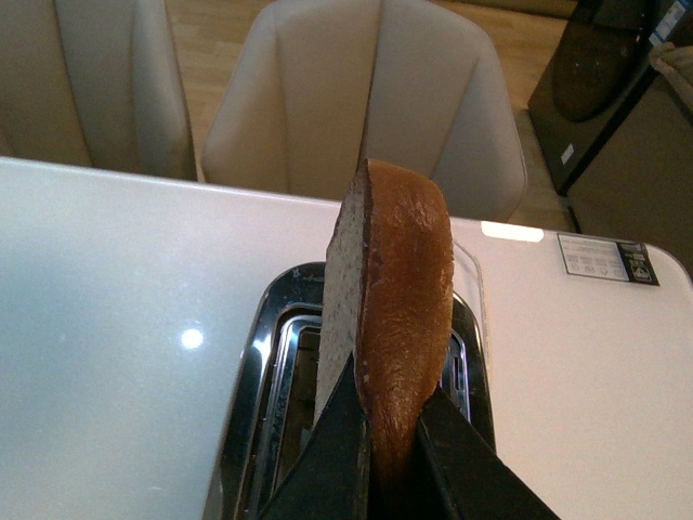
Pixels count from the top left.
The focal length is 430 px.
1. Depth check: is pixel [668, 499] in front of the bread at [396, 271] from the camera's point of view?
no
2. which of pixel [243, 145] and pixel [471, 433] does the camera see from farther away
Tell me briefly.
Pixel [243, 145], by depth.
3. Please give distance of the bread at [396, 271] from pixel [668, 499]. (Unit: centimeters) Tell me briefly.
Straight line: 52.5 centimetres.
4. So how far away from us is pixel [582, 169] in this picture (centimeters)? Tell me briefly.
Roughly 166.4 centimetres.
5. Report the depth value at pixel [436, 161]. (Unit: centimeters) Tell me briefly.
73.0 centimetres from the camera.
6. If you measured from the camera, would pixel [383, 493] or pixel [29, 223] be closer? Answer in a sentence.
That would be pixel [383, 493].
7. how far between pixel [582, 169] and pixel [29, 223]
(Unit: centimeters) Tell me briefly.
176.2 centimetres or so.
